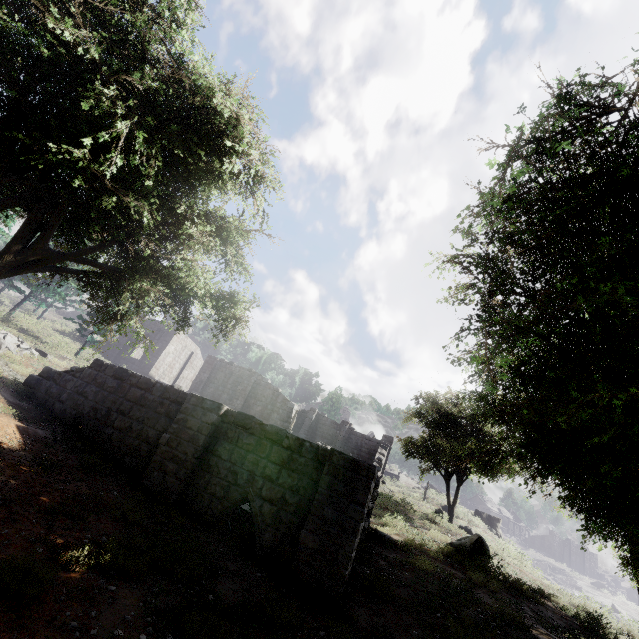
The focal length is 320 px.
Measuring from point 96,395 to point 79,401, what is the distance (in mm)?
626

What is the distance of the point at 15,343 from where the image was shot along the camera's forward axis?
16.8 metres

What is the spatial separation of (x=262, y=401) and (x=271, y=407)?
1.14m

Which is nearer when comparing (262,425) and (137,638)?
(137,638)

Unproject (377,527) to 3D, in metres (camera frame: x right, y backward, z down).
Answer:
(2.51, -13.70, 8.93)

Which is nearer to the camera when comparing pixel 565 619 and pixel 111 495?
pixel 111 495

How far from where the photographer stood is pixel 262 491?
8906mm

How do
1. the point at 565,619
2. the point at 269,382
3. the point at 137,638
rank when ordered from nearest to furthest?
the point at 137,638
the point at 565,619
the point at 269,382

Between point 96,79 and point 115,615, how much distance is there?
27.7 feet

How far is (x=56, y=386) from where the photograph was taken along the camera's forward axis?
11789 mm

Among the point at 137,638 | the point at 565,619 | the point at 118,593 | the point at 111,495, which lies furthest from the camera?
the point at 565,619

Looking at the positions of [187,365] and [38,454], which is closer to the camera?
[38,454]

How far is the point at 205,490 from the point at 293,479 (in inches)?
102

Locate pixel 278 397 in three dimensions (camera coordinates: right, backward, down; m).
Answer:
(-4.04, -31.16, 7.64)

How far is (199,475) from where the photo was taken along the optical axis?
9414mm

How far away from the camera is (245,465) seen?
9328 mm

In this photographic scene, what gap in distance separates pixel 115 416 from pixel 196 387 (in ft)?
75.4

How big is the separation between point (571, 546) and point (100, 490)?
104100mm

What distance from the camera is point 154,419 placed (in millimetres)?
10531

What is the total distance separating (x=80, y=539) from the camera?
19.0 feet

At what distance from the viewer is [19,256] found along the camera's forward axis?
7117 mm

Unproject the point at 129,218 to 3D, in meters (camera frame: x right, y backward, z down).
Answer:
(-4.64, -7.80, -2.47)

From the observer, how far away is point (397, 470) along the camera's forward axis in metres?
61.4
